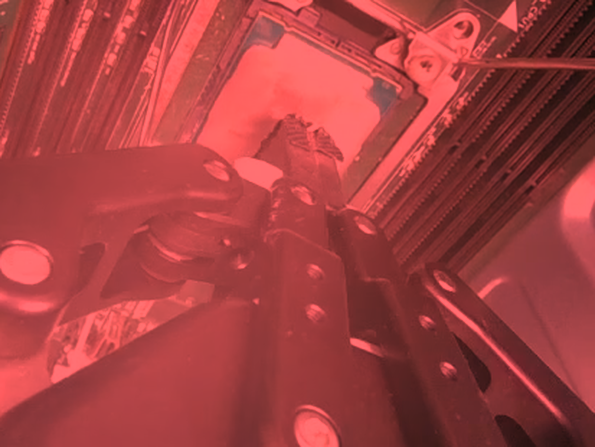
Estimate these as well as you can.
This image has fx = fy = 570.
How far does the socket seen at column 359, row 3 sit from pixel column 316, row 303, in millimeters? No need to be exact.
93
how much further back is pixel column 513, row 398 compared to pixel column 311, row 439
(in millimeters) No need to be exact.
42
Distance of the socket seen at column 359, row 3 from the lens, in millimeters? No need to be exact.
146
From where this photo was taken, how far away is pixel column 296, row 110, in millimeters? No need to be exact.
158
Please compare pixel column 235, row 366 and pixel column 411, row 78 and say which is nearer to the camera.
pixel column 235, row 366
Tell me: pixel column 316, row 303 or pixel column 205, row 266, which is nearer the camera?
pixel column 316, row 303
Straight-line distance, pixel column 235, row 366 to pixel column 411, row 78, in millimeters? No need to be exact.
110
